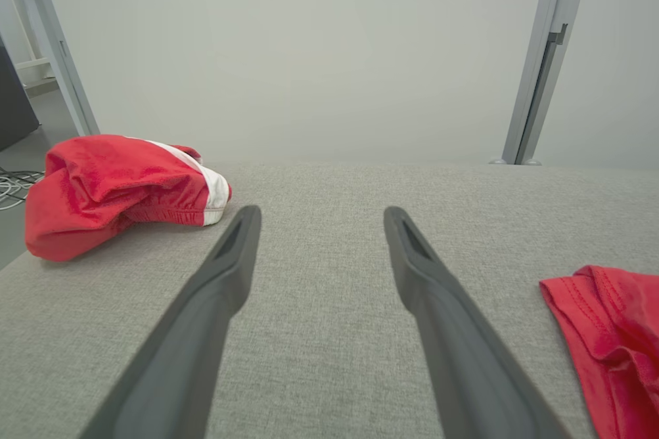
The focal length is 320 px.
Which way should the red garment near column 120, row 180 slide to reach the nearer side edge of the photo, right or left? Left
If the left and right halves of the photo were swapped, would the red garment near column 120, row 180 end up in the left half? No
